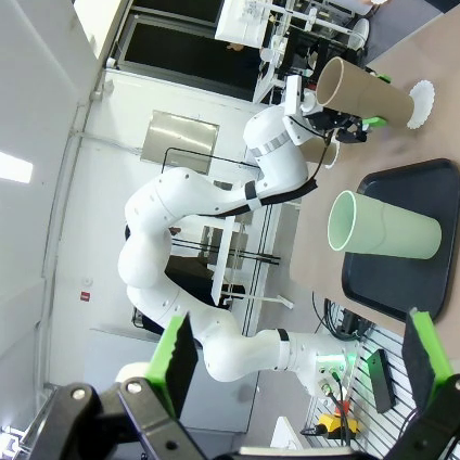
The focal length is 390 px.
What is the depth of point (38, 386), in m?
3.551
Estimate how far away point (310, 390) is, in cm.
102.1
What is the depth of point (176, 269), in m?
3.816
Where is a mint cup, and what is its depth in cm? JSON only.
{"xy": [366, 226], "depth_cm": 51.0}
